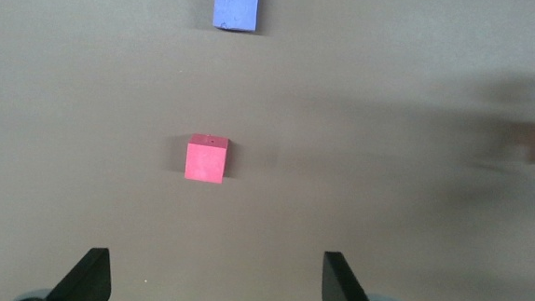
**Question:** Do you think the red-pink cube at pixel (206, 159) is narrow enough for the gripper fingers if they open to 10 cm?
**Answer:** Yes

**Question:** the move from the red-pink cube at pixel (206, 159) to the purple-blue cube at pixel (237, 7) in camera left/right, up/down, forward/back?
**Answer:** Right: 4.9 cm / up: 21.9 cm / back: 5.7 cm

